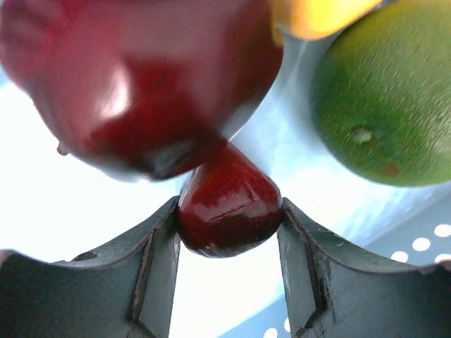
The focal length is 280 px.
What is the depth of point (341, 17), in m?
0.096
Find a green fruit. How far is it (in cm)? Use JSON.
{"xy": [385, 106], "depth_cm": 10.0}
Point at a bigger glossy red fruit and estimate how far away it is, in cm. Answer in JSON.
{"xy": [141, 70], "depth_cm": 6.9}
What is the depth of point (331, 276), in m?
0.065
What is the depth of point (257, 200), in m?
0.111
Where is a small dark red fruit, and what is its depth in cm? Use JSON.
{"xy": [229, 207], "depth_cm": 10.8}
